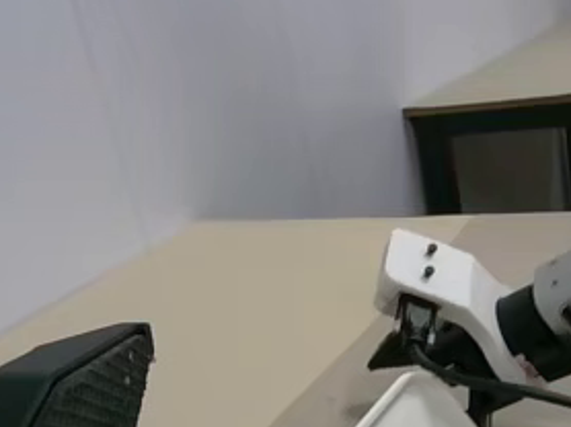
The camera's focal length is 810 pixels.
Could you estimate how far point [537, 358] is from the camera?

38.7 cm

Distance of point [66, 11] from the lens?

81.9 cm

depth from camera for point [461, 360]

40.8 cm

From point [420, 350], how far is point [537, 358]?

5.9 cm

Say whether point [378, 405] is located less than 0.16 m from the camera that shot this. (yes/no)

No

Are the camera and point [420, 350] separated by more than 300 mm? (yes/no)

Yes

